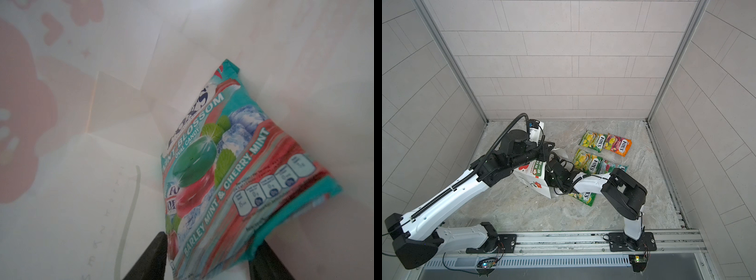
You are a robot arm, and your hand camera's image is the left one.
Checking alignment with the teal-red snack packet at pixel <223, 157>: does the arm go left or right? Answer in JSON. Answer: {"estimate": "right"}
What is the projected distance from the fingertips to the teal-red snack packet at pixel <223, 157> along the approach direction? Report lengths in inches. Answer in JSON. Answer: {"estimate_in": 1}
